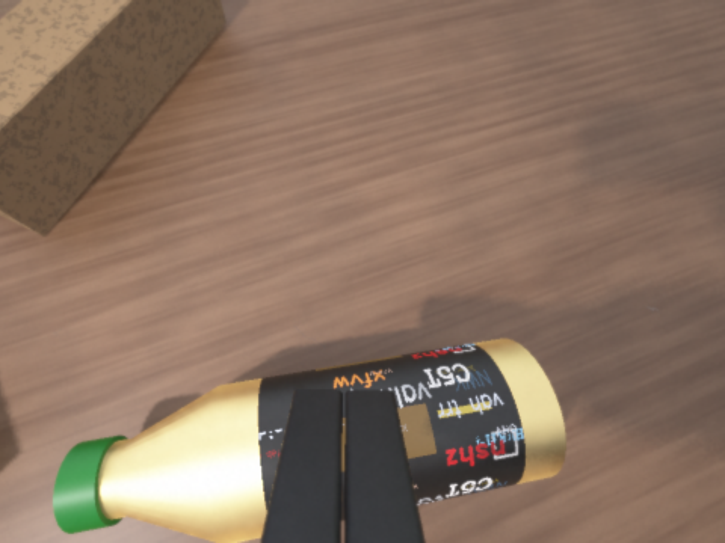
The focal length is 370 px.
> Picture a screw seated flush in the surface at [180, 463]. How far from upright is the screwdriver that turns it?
24 deg
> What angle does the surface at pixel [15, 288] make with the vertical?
90 deg
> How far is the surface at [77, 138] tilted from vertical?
0 deg
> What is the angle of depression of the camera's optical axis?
69 deg
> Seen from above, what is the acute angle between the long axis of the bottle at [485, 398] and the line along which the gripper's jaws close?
10 deg
